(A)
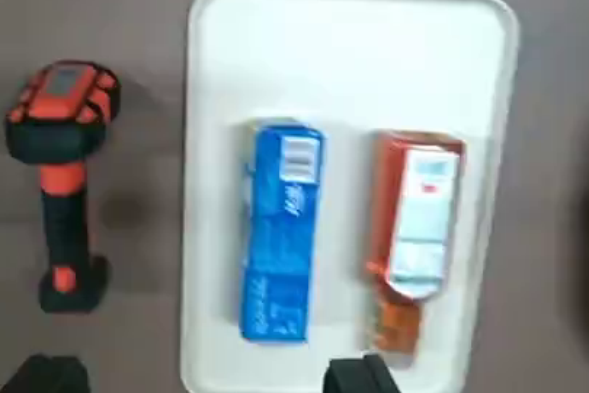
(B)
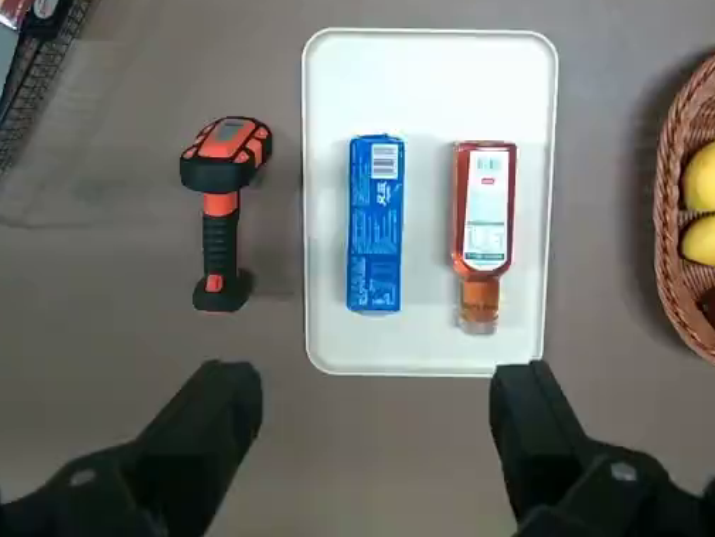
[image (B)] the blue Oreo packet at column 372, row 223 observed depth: 54.3 cm.
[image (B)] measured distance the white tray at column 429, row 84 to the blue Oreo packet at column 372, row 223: 15.9 cm.
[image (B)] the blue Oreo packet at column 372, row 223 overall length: 17.8 cm.
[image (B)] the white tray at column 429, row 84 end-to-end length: 38.2 cm.
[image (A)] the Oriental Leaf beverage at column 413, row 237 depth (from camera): 44.0 cm.
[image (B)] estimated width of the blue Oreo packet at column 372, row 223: 5.5 cm.
